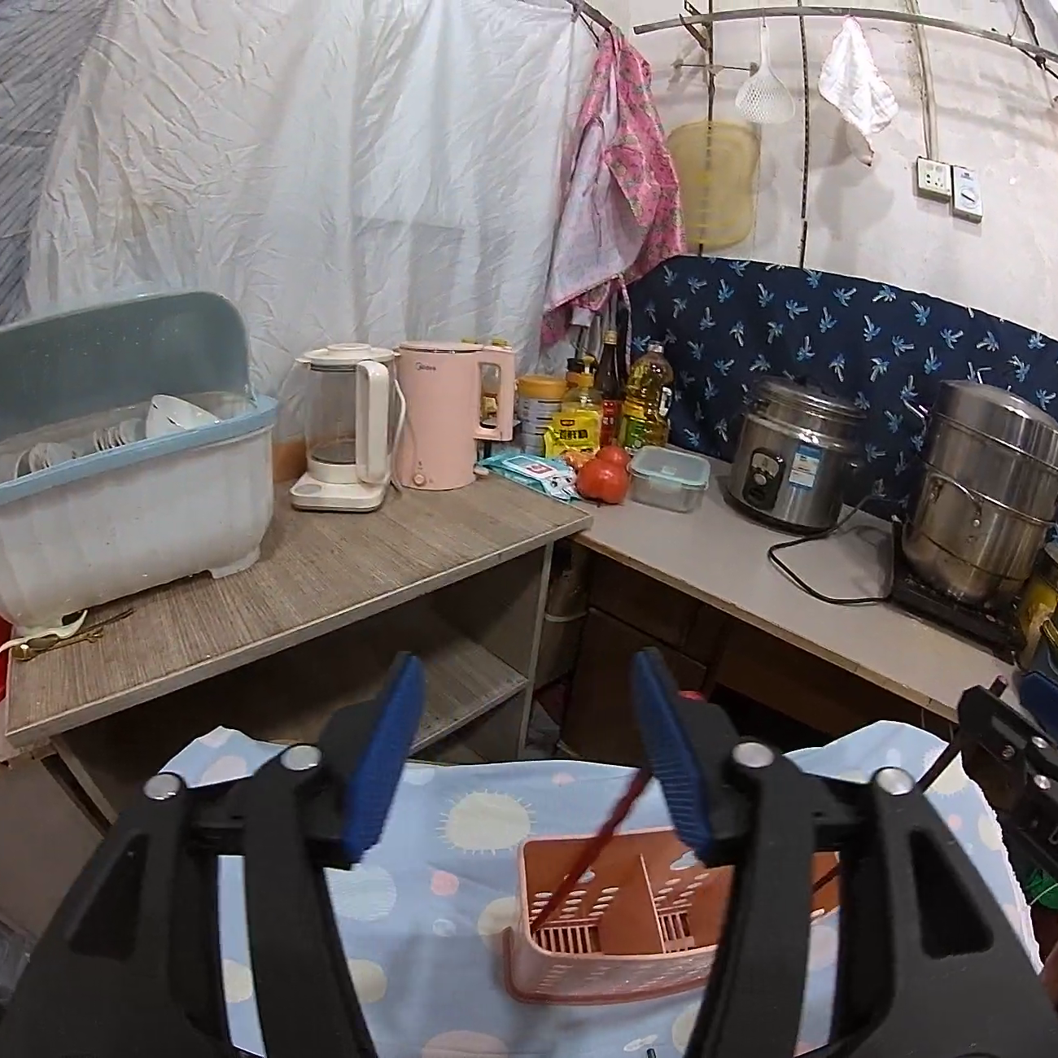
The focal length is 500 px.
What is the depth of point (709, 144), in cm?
100.6
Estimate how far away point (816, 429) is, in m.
0.764
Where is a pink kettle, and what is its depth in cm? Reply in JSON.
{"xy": [459, 387], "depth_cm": 75.1}
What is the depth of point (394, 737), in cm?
9.1
